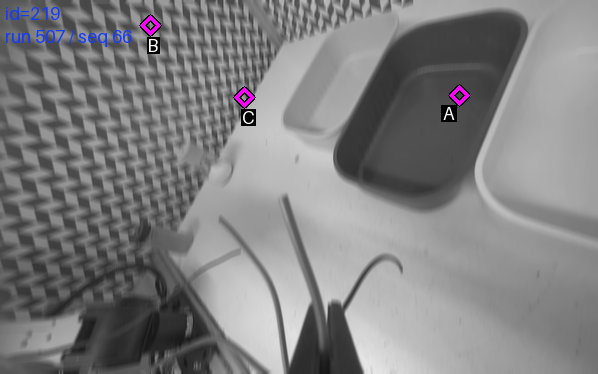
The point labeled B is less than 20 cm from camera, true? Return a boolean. False
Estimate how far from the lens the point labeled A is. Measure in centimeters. Seen from the camera, the point labeled A lies at a depth of 30.4 cm.
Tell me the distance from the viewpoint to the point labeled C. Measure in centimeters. The depth of the point labeled C is 73.3 cm.
